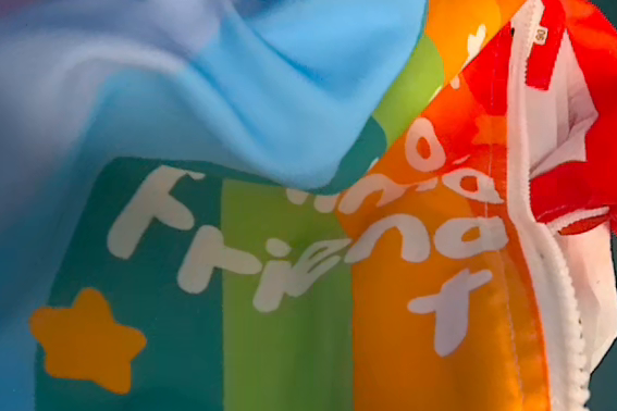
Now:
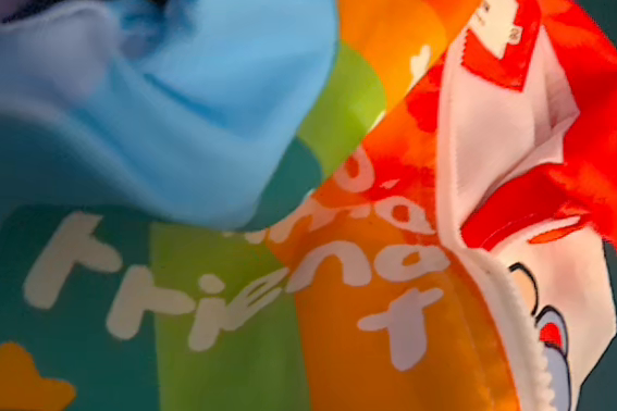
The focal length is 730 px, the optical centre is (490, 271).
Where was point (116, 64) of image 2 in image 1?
[230, 21]
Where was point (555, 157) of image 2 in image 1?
[578, 155]
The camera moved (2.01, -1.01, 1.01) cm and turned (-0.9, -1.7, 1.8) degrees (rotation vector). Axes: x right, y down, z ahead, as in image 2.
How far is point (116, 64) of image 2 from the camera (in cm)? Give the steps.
Same point in image 1: (230, 21)
Lens distortion: small, but non-square pixels can throw off triangulation
Estimated depth ≈ 12.7 cm
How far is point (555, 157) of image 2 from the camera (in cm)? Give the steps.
Same point in image 1: (578, 155)
Lens distortion: small, but non-square pixels can throw off triangulation
Estimated depth ≈ 35.1 cm
